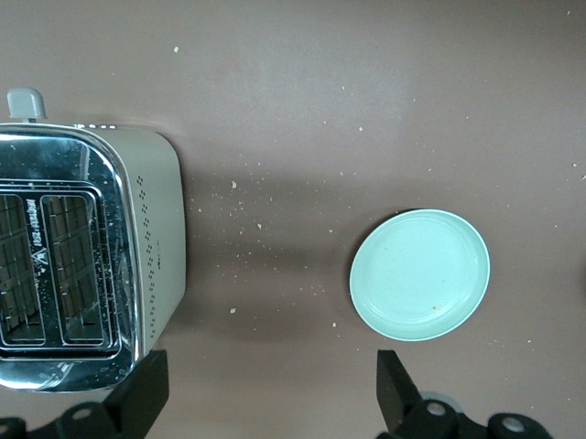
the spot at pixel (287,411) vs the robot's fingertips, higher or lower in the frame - Lower
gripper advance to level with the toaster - 132mm
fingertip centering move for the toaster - 158mm left; 55mm up
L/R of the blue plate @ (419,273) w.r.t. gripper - Right
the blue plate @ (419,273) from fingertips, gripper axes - 189mm right; 41mm down; 346mm forward
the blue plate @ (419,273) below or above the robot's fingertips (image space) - Above
